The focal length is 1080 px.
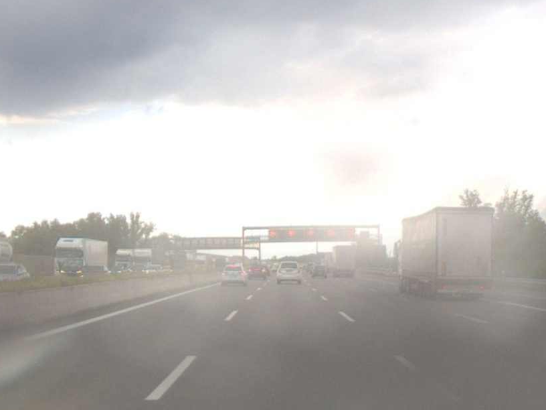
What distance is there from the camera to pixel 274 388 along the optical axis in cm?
1322

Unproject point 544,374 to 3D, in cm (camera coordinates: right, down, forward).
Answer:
(386, 228, 1513)

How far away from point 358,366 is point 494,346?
499cm

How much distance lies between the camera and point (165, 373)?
15.1 metres

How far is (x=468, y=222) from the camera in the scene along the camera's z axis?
4664 cm

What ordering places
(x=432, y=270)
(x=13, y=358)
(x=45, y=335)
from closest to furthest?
(x=13, y=358) < (x=45, y=335) < (x=432, y=270)

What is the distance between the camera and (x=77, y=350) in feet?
62.5

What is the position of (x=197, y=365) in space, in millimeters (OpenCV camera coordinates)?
(-1143, 2322, 16368)

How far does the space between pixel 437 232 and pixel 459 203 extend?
150cm

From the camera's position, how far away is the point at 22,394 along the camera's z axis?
1273cm

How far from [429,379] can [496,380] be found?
88 cm

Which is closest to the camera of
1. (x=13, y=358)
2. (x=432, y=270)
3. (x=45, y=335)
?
(x=13, y=358)

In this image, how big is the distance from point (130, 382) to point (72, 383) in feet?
2.52

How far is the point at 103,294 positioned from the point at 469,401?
92.9 feet

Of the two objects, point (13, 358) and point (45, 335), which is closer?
point (13, 358)

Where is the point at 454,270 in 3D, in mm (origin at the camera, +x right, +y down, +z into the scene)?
(7878, 2689, 46568)

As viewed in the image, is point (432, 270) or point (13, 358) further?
point (432, 270)

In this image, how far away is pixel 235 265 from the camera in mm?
75157

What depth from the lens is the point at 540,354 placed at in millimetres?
18650

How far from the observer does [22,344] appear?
2072 cm

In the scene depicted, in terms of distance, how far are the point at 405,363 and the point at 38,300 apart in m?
14.3

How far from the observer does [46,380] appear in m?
14.3
